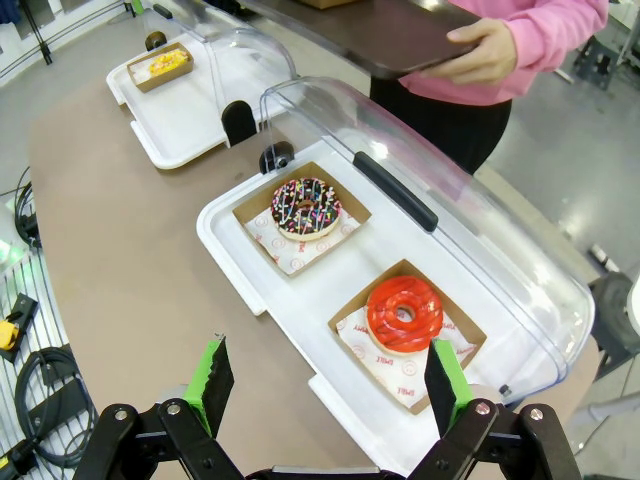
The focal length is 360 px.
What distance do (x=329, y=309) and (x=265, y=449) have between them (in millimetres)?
185

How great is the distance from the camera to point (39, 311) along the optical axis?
0.593m

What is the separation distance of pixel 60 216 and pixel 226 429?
0.470m

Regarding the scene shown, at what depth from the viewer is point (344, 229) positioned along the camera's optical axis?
0.486 meters

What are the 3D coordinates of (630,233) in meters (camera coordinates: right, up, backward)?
(1.782, 0.082, -1.539)

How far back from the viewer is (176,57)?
69.3cm

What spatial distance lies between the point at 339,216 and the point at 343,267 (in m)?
0.071

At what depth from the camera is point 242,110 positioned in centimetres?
55.1

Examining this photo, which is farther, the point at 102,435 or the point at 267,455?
the point at 267,455

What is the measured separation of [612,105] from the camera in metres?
2.155

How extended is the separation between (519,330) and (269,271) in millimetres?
340

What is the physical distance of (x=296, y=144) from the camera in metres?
0.587

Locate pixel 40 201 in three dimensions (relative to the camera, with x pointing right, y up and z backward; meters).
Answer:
(-0.542, 0.089, -0.550)

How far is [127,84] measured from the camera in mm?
703

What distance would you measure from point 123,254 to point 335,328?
0.332 m

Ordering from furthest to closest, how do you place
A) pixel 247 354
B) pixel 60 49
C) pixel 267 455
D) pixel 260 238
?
1. pixel 60 49
2. pixel 260 238
3. pixel 247 354
4. pixel 267 455

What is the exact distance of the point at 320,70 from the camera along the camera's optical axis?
2135mm

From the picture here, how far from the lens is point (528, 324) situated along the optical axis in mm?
248

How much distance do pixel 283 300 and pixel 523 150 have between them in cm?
195.2

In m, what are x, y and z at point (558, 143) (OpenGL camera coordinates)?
(1.497, 0.656, -1.877)

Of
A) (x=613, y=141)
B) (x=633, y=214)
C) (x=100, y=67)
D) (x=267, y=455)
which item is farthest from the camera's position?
(x=100, y=67)

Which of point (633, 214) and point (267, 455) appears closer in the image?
point (267, 455)

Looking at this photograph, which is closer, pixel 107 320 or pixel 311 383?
pixel 311 383
